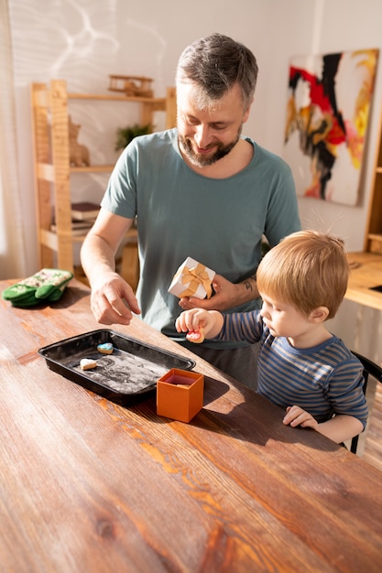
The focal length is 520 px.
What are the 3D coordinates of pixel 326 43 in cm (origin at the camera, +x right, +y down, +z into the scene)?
(99, -178, 382)

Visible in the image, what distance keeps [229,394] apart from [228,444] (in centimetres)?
21

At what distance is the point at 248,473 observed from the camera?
100 centimetres

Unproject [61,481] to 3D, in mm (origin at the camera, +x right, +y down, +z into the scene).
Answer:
(-239, 360, 968)

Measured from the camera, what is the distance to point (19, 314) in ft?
5.87

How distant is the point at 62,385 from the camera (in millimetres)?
1311

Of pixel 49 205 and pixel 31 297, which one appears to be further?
pixel 49 205

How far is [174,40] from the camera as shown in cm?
391

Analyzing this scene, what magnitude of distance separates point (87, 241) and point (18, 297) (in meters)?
0.34

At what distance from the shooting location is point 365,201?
3.77 meters

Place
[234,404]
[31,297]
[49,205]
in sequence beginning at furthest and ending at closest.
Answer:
[49,205] → [31,297] → [234,404]

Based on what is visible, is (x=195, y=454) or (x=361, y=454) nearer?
(x=195, y=454)

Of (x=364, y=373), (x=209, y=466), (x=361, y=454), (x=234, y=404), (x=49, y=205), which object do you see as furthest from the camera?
(x=49, y=205)

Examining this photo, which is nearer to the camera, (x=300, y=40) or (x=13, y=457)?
(x=13, y=457)

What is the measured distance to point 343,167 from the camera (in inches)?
150

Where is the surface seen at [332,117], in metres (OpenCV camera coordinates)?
(1.03, -1.23, 3.82)

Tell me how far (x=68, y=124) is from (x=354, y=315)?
7.97 ft

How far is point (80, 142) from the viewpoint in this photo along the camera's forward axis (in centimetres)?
371

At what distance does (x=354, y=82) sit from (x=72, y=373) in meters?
3.16

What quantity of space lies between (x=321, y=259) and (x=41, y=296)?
40.5 inches

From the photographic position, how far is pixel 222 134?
1.54 m

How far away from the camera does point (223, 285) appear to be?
155 centimetres

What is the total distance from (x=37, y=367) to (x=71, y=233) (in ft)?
7.24
